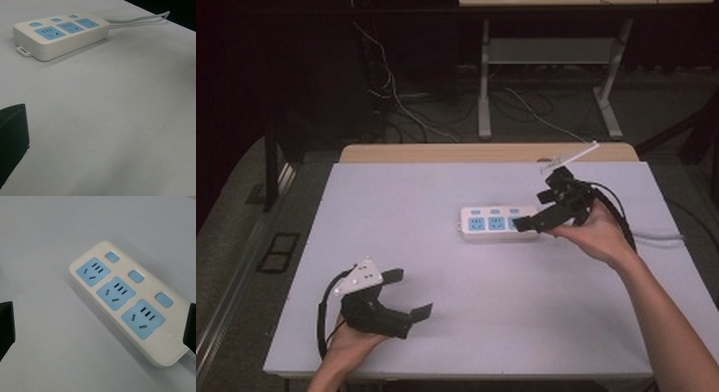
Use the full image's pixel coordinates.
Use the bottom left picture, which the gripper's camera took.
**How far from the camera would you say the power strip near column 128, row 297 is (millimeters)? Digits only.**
200

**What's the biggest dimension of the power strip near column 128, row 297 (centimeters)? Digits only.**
16.2

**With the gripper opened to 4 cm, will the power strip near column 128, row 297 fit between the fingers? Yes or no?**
No

